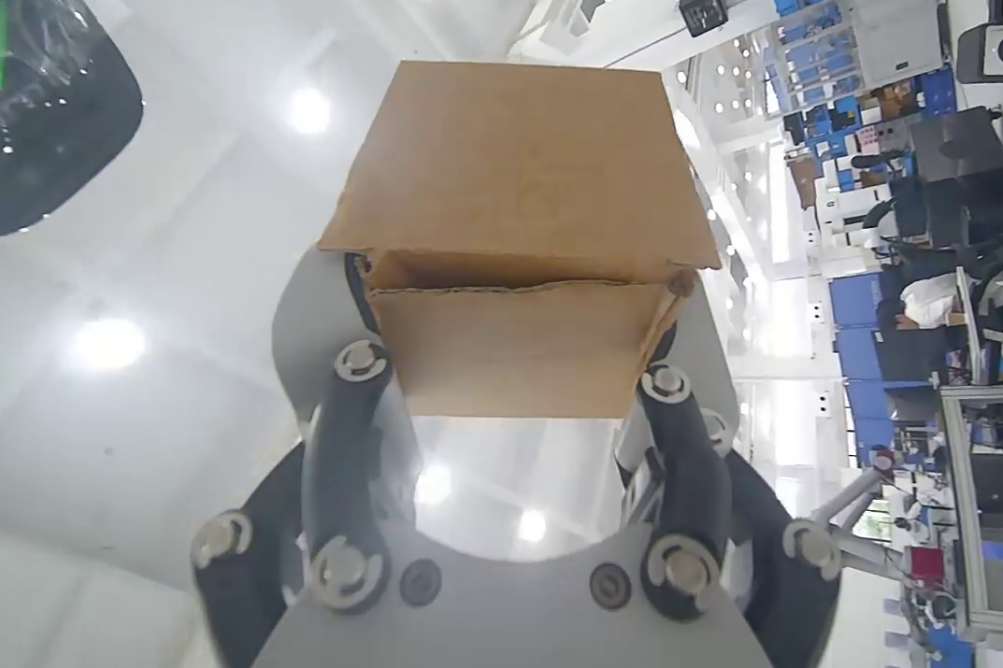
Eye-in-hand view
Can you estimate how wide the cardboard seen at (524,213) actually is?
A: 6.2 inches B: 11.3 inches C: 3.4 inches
C

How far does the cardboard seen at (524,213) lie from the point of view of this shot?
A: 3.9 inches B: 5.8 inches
A

